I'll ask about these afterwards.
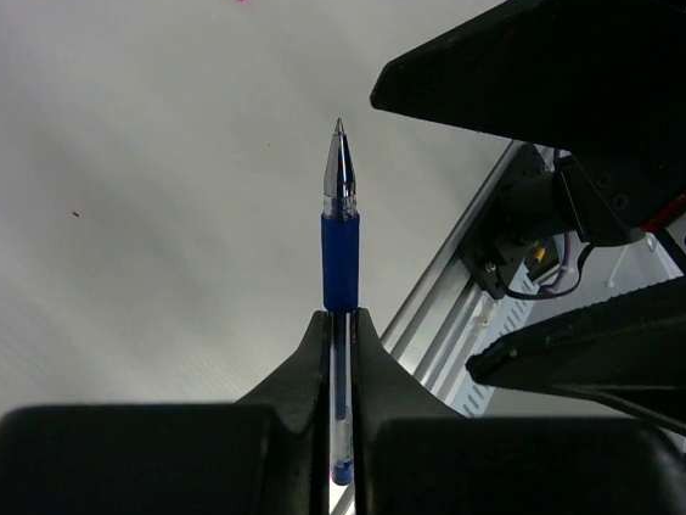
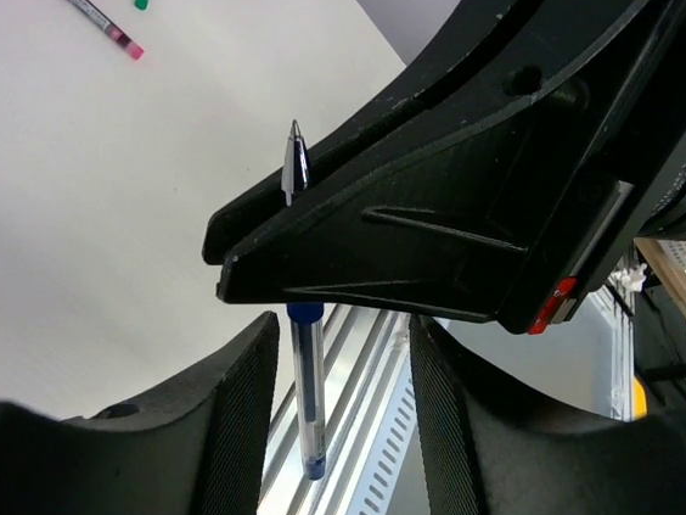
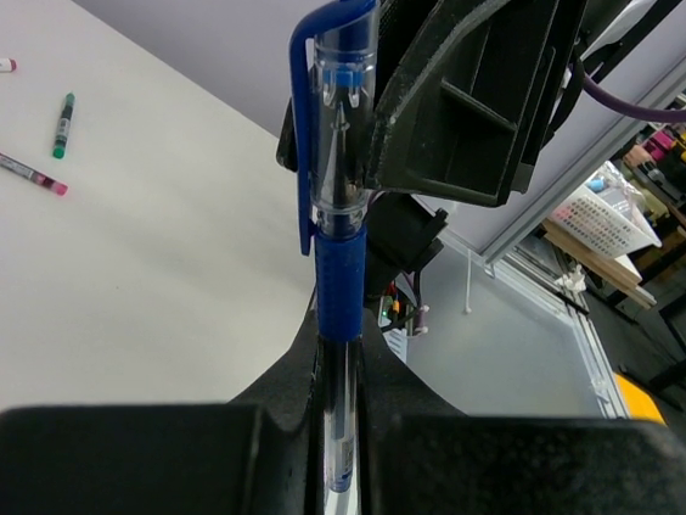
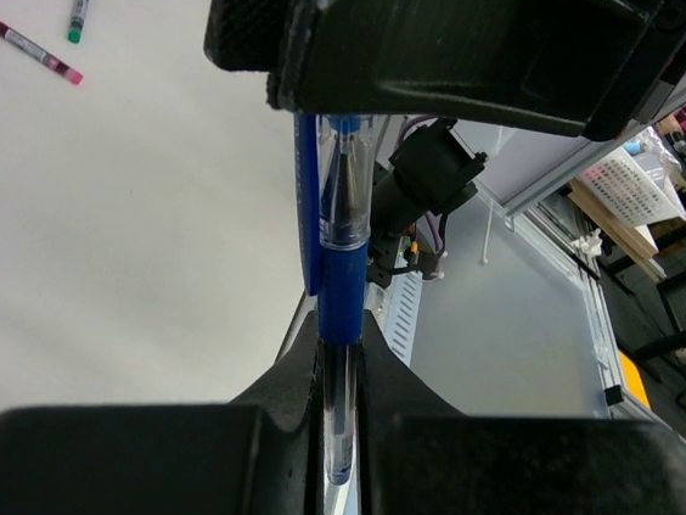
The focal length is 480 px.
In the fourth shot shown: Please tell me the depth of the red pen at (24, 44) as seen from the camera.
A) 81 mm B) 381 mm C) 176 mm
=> B
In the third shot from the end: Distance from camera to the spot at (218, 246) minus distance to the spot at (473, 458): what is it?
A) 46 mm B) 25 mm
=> A
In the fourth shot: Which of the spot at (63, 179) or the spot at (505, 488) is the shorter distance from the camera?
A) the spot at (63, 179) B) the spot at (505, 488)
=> B
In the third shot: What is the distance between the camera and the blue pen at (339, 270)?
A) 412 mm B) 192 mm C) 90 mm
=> C
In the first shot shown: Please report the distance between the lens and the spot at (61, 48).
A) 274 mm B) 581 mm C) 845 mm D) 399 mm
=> A
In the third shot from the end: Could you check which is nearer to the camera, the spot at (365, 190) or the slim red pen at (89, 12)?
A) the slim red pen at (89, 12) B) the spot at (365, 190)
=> B
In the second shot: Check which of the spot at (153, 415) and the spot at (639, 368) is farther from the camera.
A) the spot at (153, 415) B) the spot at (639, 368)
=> B
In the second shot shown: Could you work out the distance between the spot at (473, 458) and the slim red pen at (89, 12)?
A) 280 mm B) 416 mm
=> B
